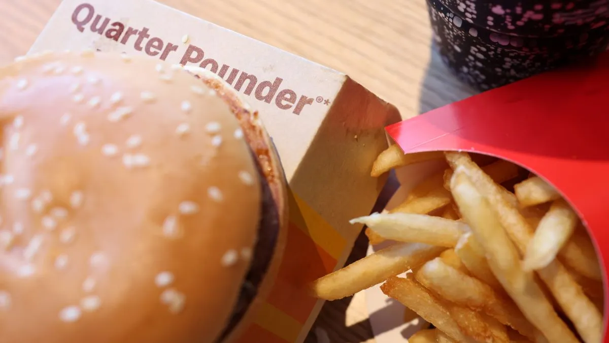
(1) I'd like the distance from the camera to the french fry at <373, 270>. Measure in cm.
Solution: about 21.3cm
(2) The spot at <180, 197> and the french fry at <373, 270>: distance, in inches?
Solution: about 2.7in
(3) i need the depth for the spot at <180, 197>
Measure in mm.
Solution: about 184mm
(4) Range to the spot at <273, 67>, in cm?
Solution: about 25.2cm
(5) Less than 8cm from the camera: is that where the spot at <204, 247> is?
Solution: nope
